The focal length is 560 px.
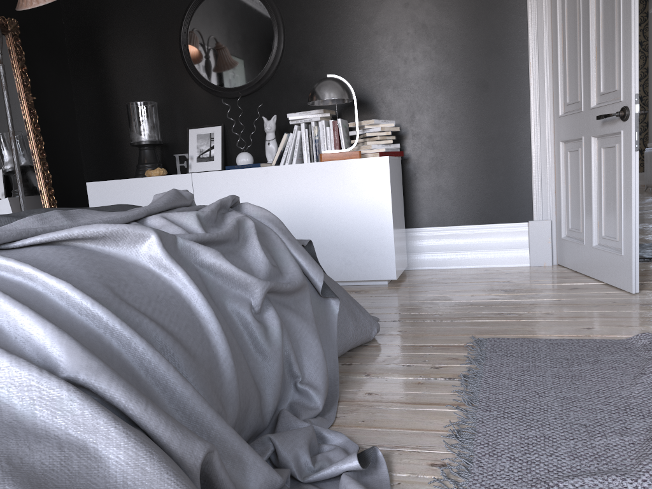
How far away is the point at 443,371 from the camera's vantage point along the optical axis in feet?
7.19

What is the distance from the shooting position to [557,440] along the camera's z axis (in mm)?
1571

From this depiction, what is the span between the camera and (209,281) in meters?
1.73

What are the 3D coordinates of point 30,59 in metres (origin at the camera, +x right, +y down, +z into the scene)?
(-2.42, -1.61, 4.62)

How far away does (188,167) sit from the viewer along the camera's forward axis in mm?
4776

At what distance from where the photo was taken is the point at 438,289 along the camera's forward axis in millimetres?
3668

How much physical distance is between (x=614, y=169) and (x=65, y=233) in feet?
9.83

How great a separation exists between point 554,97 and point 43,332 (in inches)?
152

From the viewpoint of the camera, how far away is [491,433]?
1.65m

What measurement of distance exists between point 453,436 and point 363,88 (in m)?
3.28

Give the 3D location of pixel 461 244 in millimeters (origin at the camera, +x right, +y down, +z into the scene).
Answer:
(1044, -84, 4336)

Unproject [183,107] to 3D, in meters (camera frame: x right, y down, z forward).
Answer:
(-1.21, -1.27, 4.81)

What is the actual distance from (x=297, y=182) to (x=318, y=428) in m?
2.52

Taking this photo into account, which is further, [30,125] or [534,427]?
[30,125]

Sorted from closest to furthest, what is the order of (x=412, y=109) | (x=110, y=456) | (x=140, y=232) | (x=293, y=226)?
(x=110, y=456) → (x=140, y=232) → (x=293, y=226) → (x=412, y=109)

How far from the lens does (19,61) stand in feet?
14.6

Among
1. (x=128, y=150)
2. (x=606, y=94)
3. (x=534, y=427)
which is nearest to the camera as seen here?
(x=534, y=427)

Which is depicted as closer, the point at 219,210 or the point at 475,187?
the point at 219,210

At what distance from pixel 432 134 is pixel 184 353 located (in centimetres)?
336

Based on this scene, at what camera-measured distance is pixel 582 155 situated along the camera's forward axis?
12.0ft

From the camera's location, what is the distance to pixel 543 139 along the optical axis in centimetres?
408

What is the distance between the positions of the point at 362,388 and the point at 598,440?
0.81 metres

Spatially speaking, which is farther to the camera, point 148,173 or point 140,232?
point 148,173
